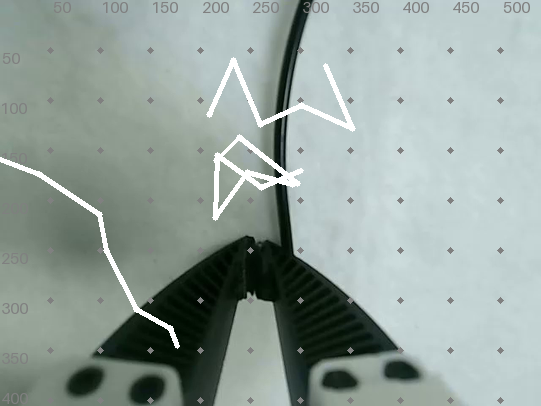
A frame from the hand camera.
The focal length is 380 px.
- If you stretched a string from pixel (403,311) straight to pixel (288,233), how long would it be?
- Approximately 6.1 centimetres.
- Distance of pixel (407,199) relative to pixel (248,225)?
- Approximately 5.5 centimetres.
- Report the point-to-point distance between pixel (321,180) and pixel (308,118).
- Approximately 2.1 centimetres.
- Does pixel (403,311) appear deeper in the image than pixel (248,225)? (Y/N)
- Y.
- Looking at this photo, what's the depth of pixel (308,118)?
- Approximately 11.9 centimetres.
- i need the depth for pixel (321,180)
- Approximately 12.7 centimetres.
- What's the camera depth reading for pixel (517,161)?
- Approximately 12.4 centimetres.
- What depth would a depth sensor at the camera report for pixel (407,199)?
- Approximately 13.1 centimetres.
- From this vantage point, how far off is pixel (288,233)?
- Approximately 12.7 centimetres.
